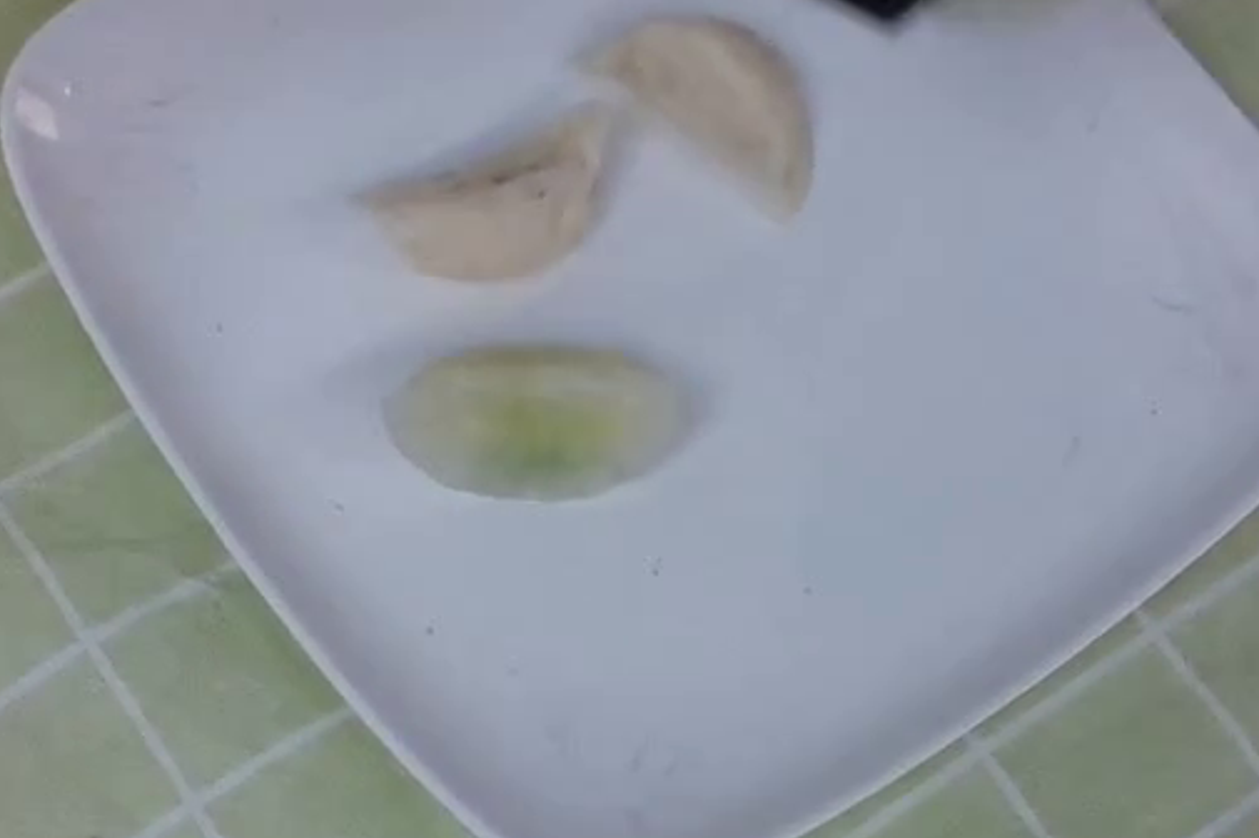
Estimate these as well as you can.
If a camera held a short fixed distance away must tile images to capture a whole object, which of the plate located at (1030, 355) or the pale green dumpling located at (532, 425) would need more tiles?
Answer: the plate
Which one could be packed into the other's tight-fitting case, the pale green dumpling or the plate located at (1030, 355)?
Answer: the pale green dumpling
